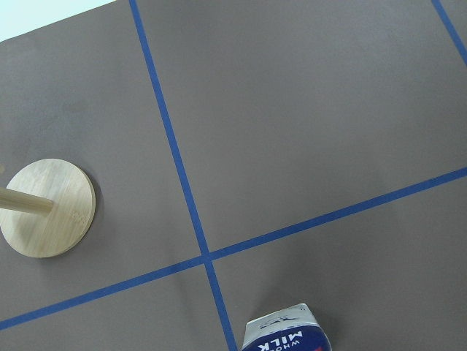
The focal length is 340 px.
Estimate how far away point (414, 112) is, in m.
0.431
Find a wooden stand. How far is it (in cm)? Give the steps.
Location: (47, 201)
Opposite edges: (47, 159), (47, 257)
Apparent size = 257 - 159 = 98 px
Physical size ≈ 12.7 cm
Depth = focal length * physical size / apparent size = 340 * 12.7 / 98 = 44.1 cm
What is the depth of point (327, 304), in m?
0.395
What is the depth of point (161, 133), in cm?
45.7
